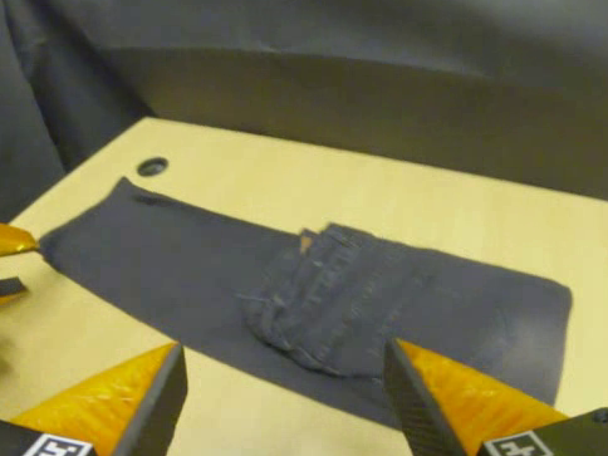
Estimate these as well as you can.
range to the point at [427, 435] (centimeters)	10.2
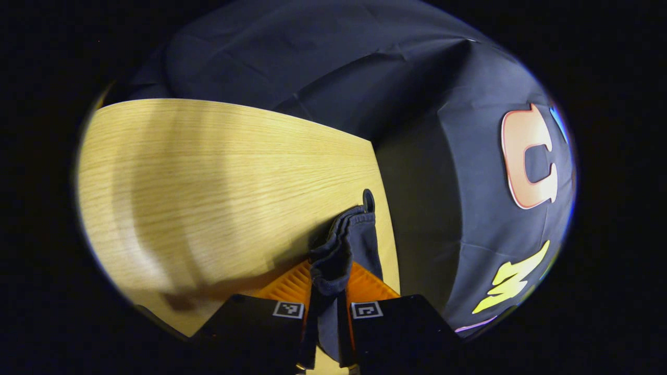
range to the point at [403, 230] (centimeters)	35.2
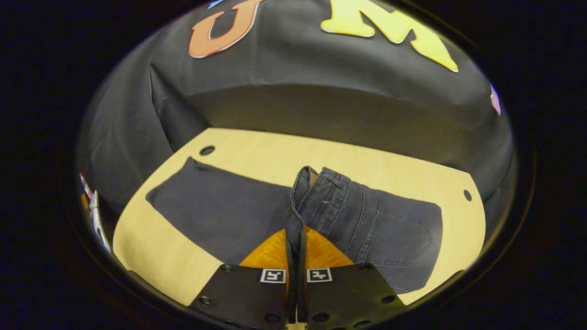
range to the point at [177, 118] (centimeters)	40.2
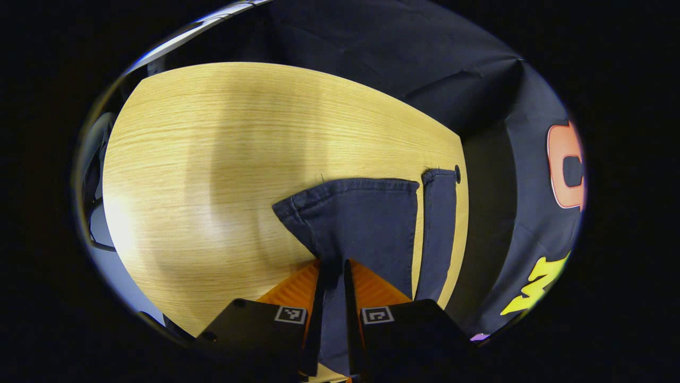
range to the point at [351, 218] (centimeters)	15.9
